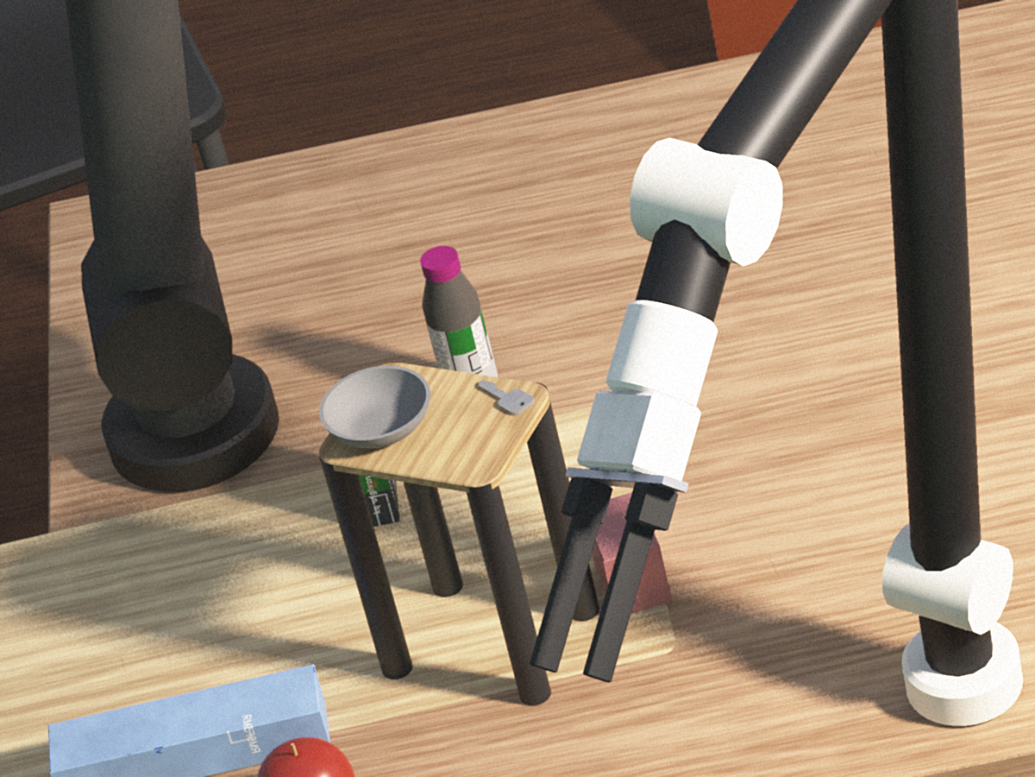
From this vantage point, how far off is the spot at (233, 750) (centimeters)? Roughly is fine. Somewhere near 273 cm.
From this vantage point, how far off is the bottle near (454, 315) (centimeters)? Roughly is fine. Somewhere near 294 cm.
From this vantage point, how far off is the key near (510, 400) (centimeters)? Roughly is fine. Somewhere near 266 cm.
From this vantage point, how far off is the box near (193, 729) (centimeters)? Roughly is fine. Somewhere near 272 cm.
